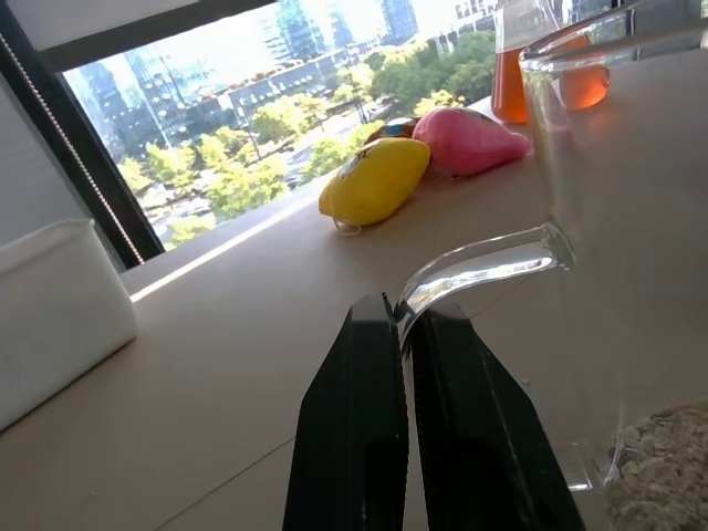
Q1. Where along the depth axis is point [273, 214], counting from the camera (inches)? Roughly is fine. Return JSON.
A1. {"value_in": 23}

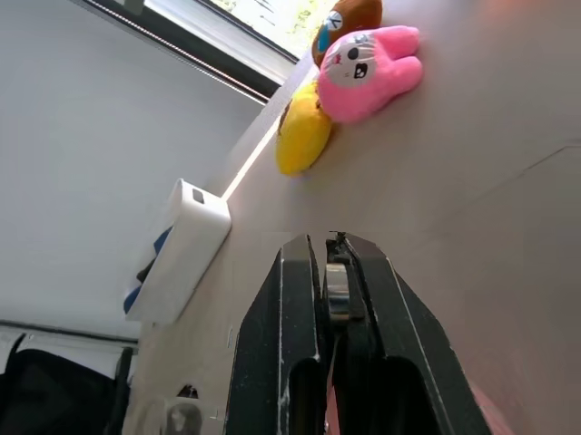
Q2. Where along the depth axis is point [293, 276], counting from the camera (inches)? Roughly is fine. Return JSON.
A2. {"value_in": 3}

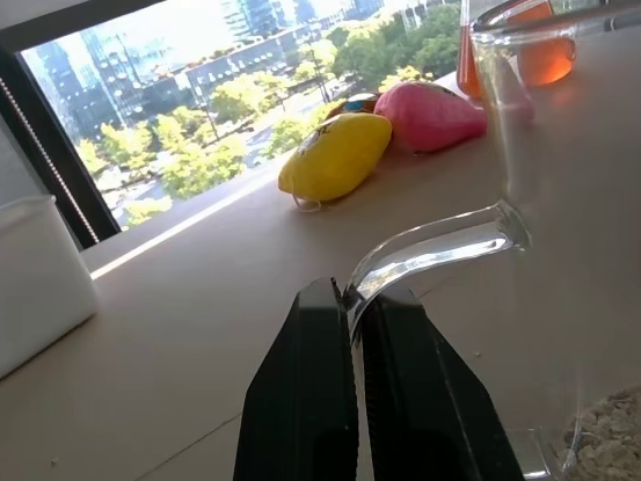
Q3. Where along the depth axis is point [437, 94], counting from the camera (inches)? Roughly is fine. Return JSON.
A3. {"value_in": 16}

